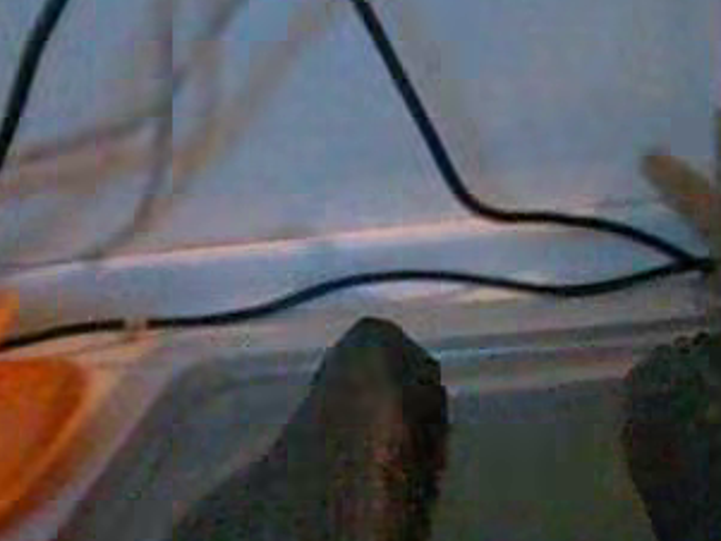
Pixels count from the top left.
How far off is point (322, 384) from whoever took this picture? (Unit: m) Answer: About 0.092 m.
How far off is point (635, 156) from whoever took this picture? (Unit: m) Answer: About 0.448 m.
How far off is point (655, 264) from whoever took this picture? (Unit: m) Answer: About 0.453 m.
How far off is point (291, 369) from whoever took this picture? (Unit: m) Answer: About 0.431 m.
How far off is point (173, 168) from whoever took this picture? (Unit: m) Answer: About 0.481 m.
